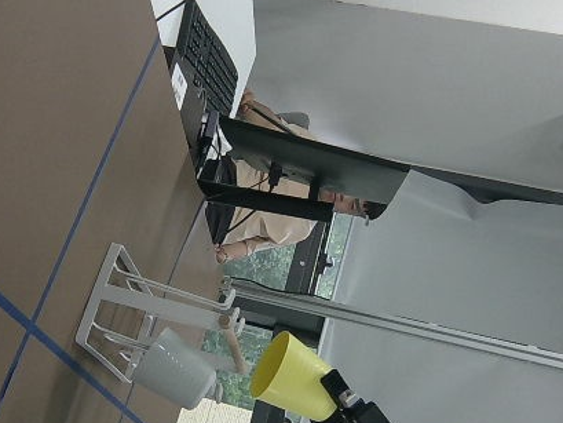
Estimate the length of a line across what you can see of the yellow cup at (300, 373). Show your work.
Real size: about 7.2 cm
Edge pixels: (287, 409), (310, 350)
Apparent size = sqrt((310 - 287)^2 + (409 - 350)^2) = 63 px
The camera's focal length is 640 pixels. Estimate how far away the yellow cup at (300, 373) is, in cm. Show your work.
Depth = focal length * real size / apparent size = 640 * 7.2 / 63 = 73.1 cm
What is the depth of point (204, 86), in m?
1.328
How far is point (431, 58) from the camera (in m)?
2.434
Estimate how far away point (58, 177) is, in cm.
62.8
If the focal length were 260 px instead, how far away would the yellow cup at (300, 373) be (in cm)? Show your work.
Depth = focal length * real size / apparent size = 260 * 7.2 / 63 = 29.7 cm
